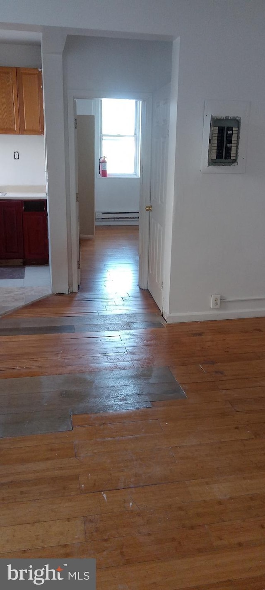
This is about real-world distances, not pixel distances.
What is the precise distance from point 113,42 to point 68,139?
1.01 m

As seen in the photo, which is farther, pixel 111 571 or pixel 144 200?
pixel 144 200

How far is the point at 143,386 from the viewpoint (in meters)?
3.04

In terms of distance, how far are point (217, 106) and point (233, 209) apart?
0.85m

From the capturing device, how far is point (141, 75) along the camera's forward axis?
4.54 m

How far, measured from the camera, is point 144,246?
4996 mm

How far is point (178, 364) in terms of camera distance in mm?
3375

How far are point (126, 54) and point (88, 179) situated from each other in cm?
325

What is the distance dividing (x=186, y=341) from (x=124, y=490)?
1.78 m

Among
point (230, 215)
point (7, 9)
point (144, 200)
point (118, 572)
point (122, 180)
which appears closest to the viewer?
point (118, 572)

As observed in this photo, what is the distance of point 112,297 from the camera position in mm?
4801

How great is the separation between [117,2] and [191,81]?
0.77 meters

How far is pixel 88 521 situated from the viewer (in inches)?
76.9

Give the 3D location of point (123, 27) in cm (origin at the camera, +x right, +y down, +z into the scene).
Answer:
(-7, -196, 335)

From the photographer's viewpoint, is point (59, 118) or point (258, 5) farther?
point (59, 118)

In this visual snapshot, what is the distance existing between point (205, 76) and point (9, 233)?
126 inches

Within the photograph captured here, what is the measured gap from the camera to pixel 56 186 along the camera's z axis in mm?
4527

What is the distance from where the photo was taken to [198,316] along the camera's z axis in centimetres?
420

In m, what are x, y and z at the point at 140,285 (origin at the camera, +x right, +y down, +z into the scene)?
(0.10, -0.10, 5.14)

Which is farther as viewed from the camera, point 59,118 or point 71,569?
point 59,118

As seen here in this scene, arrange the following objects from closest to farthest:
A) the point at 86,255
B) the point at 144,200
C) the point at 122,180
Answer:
1. the point at 144,200
2. the point at 86,255
3. the point at 122,180

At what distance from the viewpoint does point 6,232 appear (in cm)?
579

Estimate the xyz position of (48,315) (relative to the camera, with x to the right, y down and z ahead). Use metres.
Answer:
(-0.79, 0.19, 4.28)
